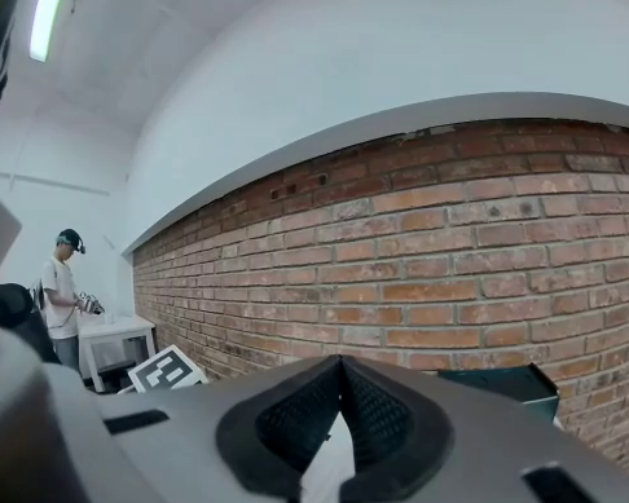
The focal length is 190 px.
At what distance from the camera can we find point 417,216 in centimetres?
44.4

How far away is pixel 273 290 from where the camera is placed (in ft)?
2.19

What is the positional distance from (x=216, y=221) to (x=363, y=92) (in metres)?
0.80

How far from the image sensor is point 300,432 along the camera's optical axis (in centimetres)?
6.9

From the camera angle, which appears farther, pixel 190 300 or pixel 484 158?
pixel 190 300

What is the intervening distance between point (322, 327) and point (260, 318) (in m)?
0.26

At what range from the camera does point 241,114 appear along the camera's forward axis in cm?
63.0

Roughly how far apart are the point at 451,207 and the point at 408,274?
199mm

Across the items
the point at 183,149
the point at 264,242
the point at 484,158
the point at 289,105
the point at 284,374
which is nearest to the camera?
the point at 284,374

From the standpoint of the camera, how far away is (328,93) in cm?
43.9

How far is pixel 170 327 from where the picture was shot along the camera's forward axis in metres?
1.19

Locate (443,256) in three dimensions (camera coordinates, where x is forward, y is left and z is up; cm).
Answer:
(40.4, -30.4, -1.0)

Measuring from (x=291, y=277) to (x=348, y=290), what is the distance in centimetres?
20.0

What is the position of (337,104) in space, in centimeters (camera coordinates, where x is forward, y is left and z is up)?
(42.3, -4.7, 36.8)

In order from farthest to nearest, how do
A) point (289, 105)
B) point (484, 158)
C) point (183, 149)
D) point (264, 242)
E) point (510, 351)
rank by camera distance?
point (183, 149)
point (264, 242)
point (289, 105)
point (484, 158)
point (510, 351)

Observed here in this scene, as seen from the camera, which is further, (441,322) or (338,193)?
(338,193)

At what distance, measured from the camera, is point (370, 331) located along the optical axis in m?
0.48

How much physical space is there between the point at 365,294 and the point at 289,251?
0.29 metres

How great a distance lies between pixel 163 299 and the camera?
1.26m

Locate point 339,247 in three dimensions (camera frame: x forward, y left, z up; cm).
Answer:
(55.0, -7.1, 1.1)

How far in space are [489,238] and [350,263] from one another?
36.1 centimetres

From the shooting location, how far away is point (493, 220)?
345mm
